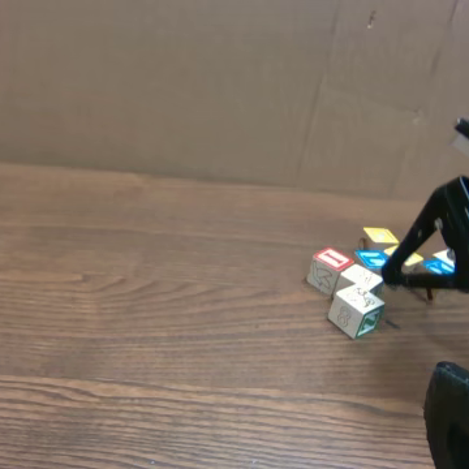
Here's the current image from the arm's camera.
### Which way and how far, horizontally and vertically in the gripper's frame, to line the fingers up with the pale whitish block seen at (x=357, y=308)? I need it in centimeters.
right by 13.1 centimeters; down by 13.5 centimeters

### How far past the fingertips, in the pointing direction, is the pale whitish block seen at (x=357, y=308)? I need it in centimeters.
~21.6 centimeters

